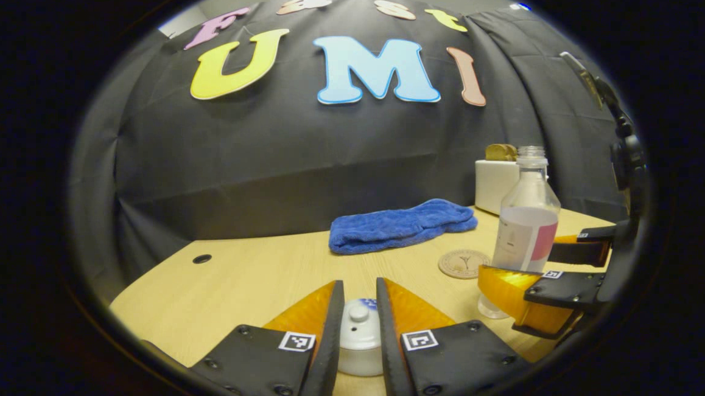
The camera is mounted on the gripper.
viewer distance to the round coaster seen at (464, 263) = 27.6 cm
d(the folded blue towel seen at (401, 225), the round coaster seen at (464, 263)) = 19.0 cm
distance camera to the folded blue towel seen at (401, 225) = 44.2 cm
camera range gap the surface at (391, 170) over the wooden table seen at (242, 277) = 23.0 cm
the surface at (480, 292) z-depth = 19.6 cm
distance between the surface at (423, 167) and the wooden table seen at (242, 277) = 56.9 cm
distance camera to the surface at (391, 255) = 36.9 cm
